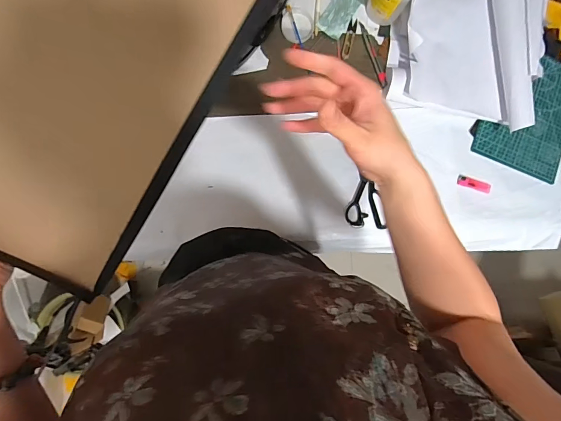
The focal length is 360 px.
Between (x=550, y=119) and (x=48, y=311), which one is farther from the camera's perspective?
(x=48, y=311)

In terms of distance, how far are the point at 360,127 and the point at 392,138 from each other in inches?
1.44

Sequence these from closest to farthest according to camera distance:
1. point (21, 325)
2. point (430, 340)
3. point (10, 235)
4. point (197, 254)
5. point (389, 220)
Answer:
1. point (430, 340)
2. point (10, 235)
3. point (389, 220)
4. point (197, 254)
5. point (21, 325)

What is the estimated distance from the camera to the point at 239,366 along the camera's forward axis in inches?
9.26

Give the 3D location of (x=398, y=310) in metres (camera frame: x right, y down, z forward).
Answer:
(0.098, 0.083, 0.299)

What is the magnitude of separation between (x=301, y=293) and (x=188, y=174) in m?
0.50

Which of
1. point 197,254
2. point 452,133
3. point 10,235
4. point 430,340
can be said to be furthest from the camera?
point 452,133

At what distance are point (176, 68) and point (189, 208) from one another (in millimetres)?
491

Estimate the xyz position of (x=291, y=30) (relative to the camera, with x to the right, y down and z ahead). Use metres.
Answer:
(0.025, -0.398, 0.794)

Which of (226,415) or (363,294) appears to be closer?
(226,415)

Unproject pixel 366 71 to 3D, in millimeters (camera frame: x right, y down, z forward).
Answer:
(196, -315, 814)

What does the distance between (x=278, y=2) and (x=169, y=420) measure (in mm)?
790

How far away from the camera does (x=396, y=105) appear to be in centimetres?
78.5

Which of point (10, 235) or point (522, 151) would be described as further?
point (522, 151)

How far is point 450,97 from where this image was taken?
2.691 feet

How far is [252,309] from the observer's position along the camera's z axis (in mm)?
287

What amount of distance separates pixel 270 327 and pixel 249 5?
0.24 m

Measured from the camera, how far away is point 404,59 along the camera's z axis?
32.22 inches

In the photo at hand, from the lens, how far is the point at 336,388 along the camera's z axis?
21.3 cm

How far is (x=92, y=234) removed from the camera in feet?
1.04

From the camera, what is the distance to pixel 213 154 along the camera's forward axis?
731 mm

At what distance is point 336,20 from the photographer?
0.81 meters

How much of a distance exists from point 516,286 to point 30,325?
1.77m
